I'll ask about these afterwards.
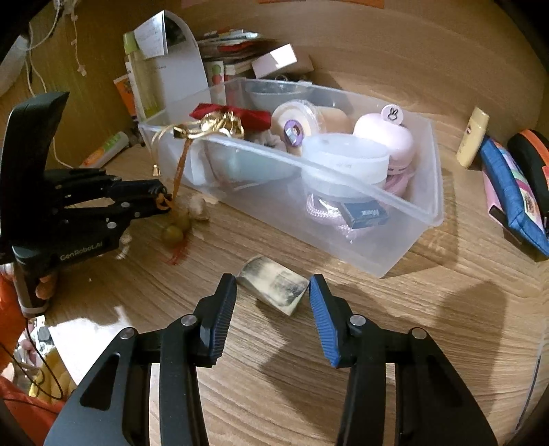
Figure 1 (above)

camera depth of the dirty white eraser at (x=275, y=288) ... 118 mm
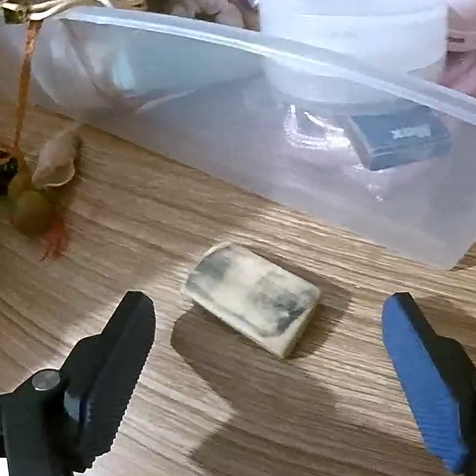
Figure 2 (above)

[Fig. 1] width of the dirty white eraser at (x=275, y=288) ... 24 mm
